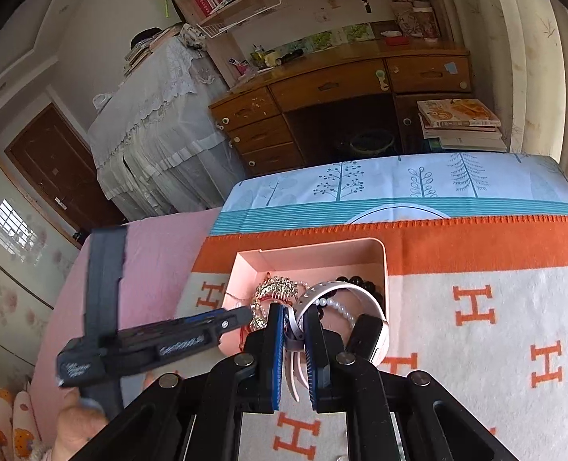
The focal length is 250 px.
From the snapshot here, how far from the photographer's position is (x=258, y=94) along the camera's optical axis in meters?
0.98

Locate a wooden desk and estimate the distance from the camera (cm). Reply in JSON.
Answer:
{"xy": [321, 91], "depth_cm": 89.1}

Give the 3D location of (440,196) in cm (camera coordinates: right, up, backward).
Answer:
(21.5, 5.2, -28.7)

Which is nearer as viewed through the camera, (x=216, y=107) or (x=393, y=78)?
(x=393, y=78)

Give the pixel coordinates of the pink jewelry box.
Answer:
(384, 266)

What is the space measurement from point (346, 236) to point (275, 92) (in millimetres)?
898

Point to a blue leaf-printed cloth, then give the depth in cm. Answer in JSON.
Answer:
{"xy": [400, 186], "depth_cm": 32.9}

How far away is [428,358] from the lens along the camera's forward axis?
6.93 inches

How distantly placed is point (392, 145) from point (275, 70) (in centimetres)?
70.3

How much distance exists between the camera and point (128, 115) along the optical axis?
1.29 meters

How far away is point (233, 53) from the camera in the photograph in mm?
1191

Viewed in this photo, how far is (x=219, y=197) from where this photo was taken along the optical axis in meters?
1.48

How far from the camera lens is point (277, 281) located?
0.947 ft

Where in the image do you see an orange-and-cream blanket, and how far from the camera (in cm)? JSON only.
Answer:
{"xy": [480, 337], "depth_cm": 16.1}

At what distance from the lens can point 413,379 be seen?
0.06 metres

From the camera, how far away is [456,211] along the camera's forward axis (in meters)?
0.26

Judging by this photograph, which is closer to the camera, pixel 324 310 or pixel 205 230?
pixel 324 310

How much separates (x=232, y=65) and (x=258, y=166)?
2.202 ft

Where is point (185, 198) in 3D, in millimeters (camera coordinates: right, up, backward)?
(-669, 229, -1566)

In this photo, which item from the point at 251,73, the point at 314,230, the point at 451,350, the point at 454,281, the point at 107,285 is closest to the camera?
the point at 107,285

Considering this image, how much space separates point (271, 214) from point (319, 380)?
1.151 feet
